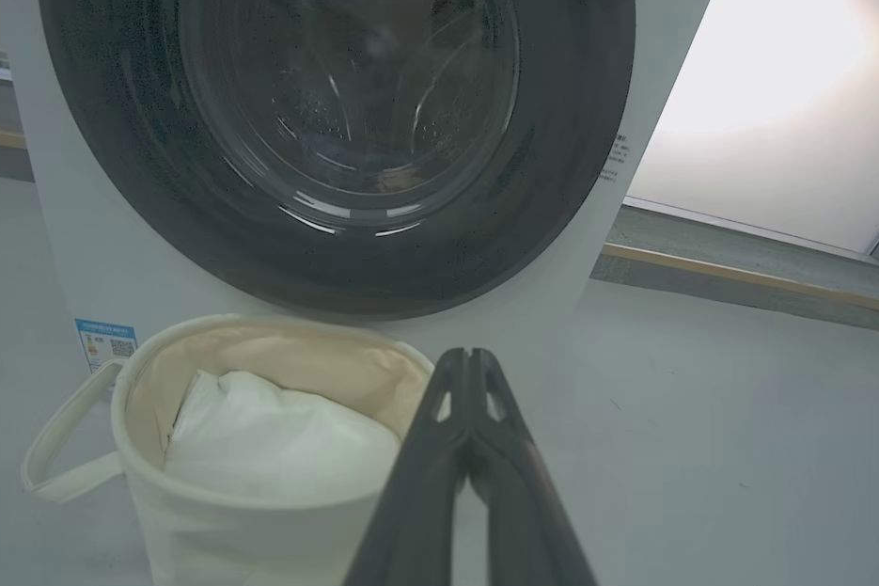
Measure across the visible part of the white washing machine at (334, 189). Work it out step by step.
Physical size: about 60.1 cm
Endpoints: (39, 189), (626, 189)
Apparent size = 626 - 39 = 587 px
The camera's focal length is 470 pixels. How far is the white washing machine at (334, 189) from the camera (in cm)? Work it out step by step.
Depth = focal length * physical size / apparent size = 470 * 60.1 / 587 = 48.1 cm
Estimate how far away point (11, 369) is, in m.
0.638
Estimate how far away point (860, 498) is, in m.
0.829
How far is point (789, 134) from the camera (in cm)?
148.6
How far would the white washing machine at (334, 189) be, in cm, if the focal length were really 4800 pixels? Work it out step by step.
Depth = focal length * physical size / apparent size = 4800 * 60.1 / 587 = 491.4 cm
